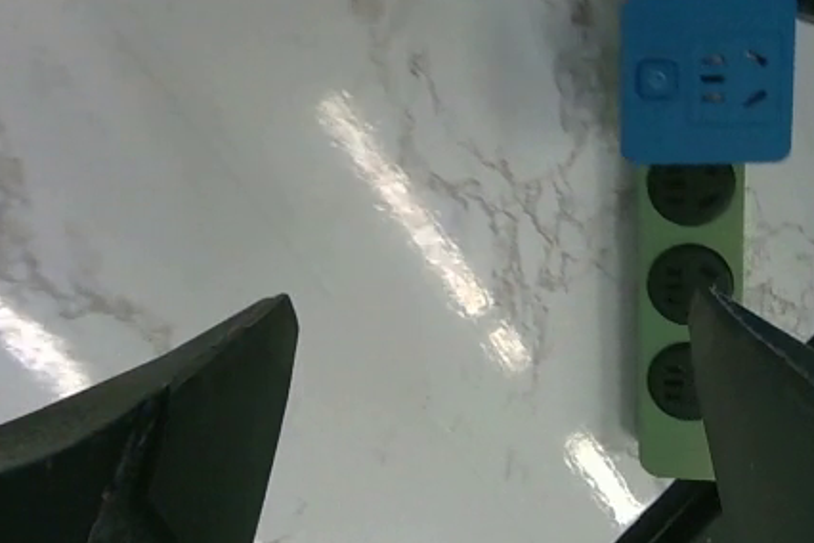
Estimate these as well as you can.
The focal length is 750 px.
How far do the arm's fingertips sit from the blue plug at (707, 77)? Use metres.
About 0.14 m.
